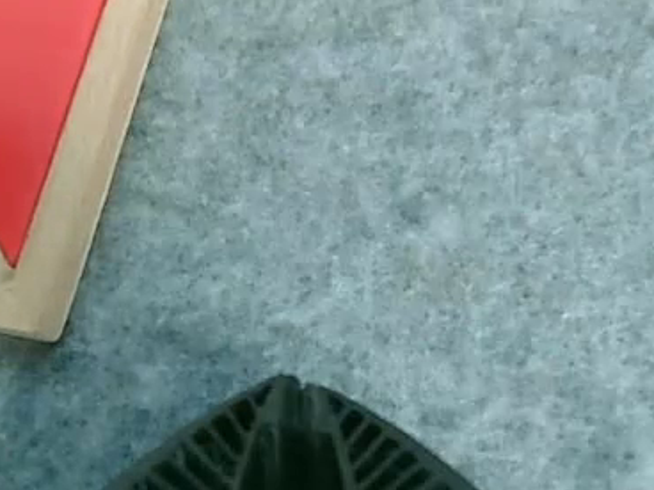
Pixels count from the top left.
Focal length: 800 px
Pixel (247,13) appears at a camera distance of 18.5 cm.
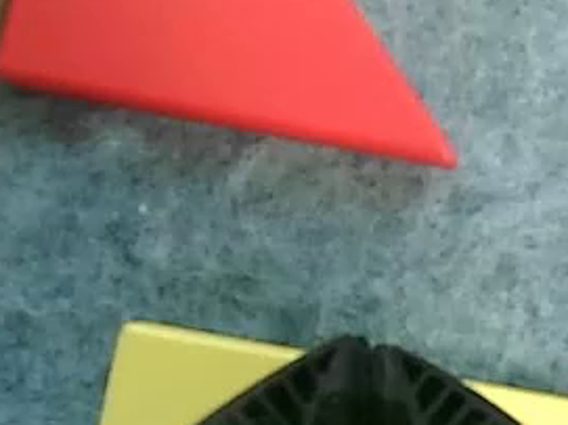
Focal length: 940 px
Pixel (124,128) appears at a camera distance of 14.7 cm.
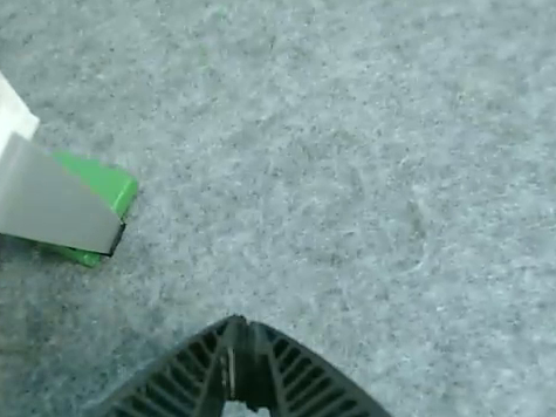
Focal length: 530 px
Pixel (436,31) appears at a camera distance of 21.7 cm.
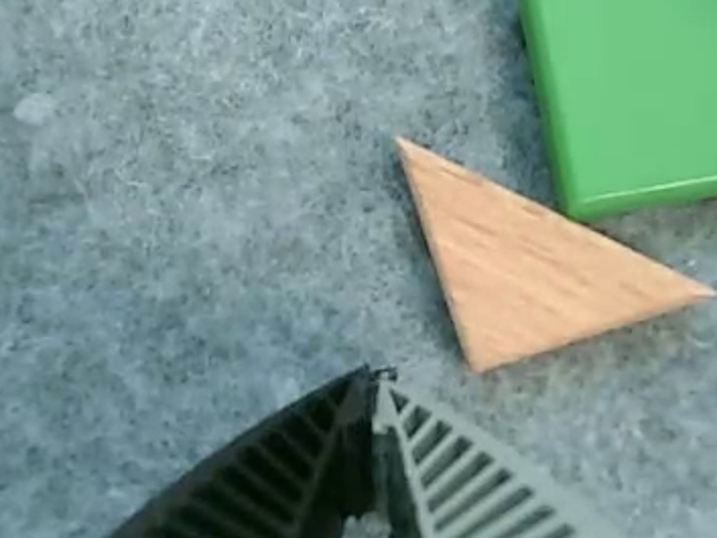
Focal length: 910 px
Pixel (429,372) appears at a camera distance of 13.4 cm.
